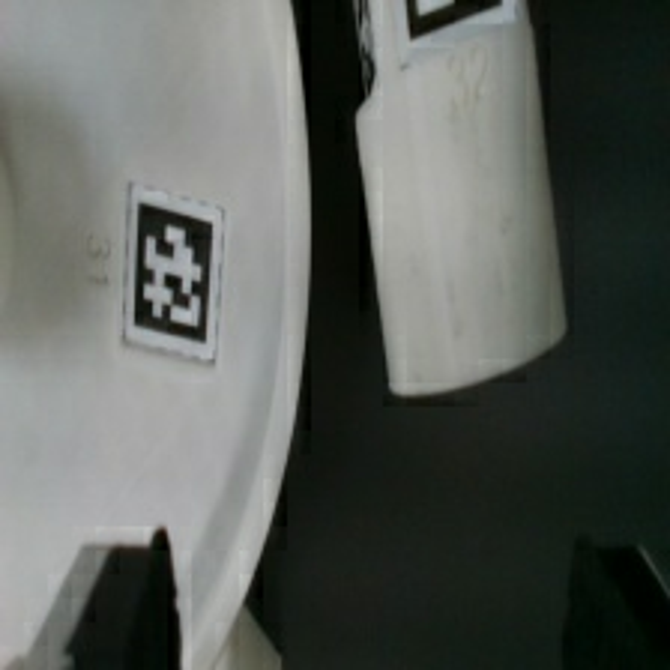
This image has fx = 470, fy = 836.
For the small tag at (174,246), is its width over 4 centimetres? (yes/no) No.
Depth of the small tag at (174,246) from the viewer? It's roughly 5.1 inches from the lens.
